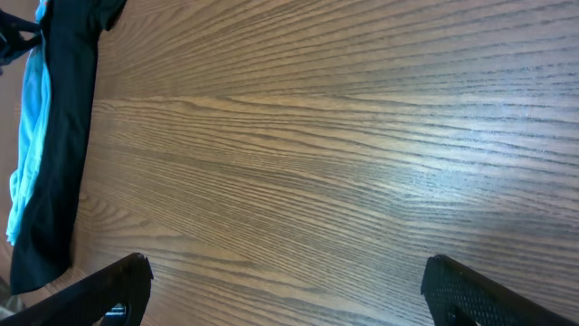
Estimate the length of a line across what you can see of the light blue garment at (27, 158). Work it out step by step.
Physical size: about 35.8 cm
Opposite edges: (17, 235), (43, 39)
Size in the image = sqrt((43 - 17)^2 + (235 - 39)^2) = 198 px
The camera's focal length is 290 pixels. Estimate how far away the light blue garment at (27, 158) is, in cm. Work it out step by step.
Distance = focal length * physical size / size in the image = 290 * 35.8 / 198 = 52.4 cm
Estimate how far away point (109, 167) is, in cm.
45.1
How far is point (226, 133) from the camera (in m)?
0.319
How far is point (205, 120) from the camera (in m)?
0.339
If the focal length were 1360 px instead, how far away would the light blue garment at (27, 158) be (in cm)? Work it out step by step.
Distance = focal length * physical size / size in the image = 1360 * 35.8 / 198 = 245.9 cm
